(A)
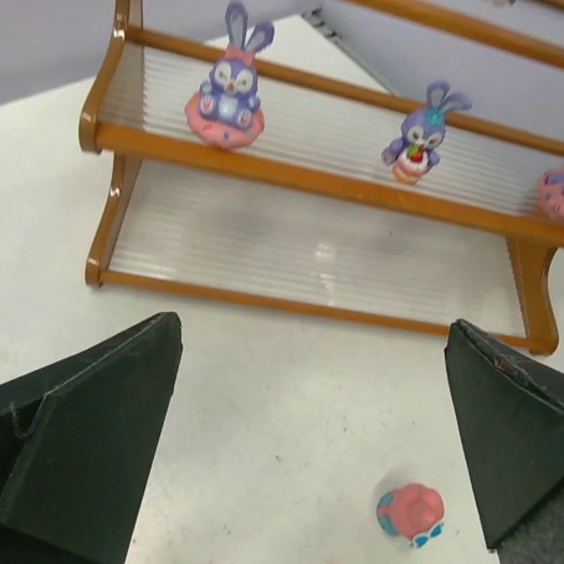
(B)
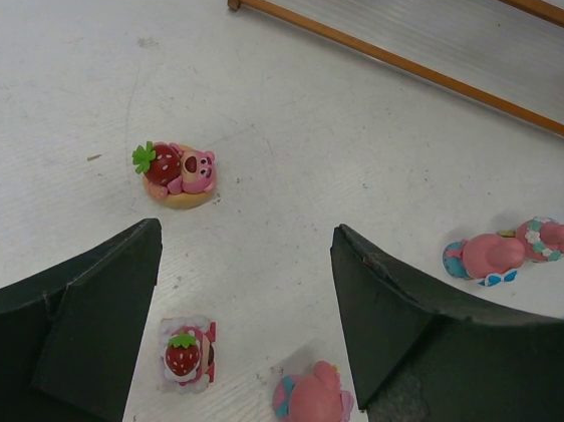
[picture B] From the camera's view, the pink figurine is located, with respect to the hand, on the right.
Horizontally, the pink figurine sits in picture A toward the right.
